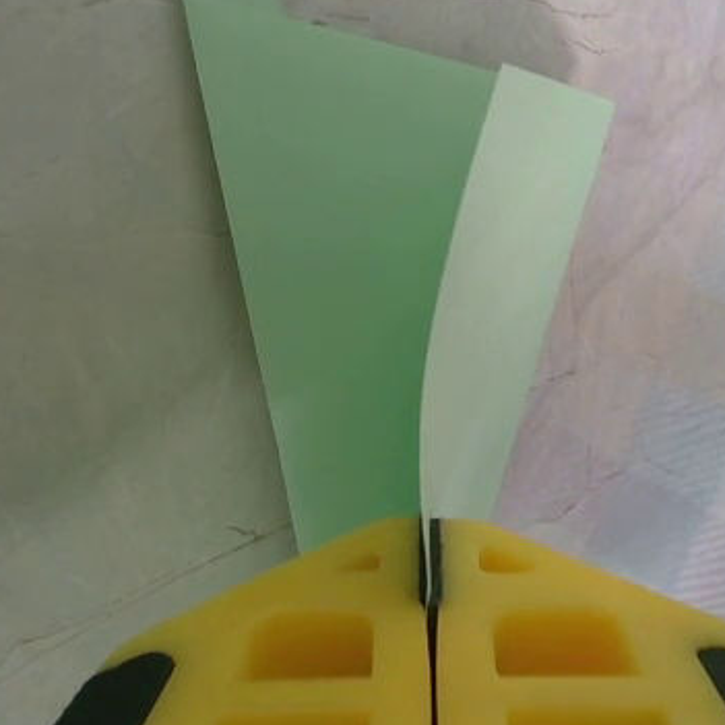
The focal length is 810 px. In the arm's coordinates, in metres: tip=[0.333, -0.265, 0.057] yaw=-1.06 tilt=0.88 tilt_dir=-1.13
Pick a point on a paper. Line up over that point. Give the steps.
Paper: pixel (350, 139)
Going straight down, the gripper lands at: (219, 424)
Offset right in the image ~ 0.021 m
Offset up in the image ~ 0.038 m
Image right, in the arm's axes = (cos(yaw), sin(yaw)) = (cos(-1.06), sin(-1.06)) = (0.489, -0.872)
Image up, in the arm's axes = (-sin(yaw), cos(yaw)) = (0.872, 0.489)
Move = offset right * image right + offset up * image up = 0.021 * (0.489, -0.872) + 0.038 * (0.872, 0.489) = (0.043, 0.000) m
Goal = tip + move = (0.333, -0.265) + (0.043, 0.000) = (0.376, -0.265) m
Distance to move = sqrt(0.043**2 + 0.000**2) = 0.043 m
Lined up before moving (within 0.02 m)? 0.043 >= 0.02, so no
